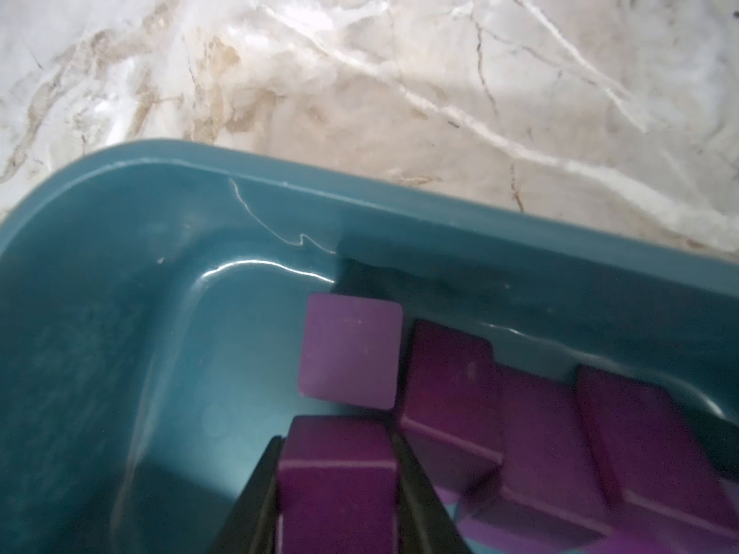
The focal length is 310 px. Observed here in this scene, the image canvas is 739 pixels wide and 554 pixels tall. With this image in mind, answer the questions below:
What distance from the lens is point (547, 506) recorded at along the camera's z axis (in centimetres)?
9.0

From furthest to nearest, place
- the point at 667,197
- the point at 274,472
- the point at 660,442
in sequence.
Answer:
the point at 667,197
the point at 660,442
the point at 274,472

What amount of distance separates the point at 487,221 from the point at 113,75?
18.9cm

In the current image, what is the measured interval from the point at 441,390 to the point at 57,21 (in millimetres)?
248

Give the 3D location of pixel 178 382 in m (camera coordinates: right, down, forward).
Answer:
(-0.081, 0.041, 0.123)

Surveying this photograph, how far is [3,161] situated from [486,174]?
234 millimetres

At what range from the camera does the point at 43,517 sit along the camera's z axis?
0.090m

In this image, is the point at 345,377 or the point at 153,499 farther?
the point at 153,499

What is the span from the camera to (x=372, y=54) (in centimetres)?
13.7

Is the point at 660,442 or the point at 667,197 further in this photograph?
the point at 667,197

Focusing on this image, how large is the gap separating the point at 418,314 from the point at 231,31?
15.0 cm

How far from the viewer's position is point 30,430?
8.2cm

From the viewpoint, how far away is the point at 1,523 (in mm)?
79

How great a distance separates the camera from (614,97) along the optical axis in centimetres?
13.2

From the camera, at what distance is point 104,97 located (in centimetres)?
14.1

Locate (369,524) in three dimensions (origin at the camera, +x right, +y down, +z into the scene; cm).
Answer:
(0.0, 5.4, 7.3)

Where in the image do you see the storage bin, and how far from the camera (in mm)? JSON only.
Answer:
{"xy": [93, 297], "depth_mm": 92}

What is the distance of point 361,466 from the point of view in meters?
0.073
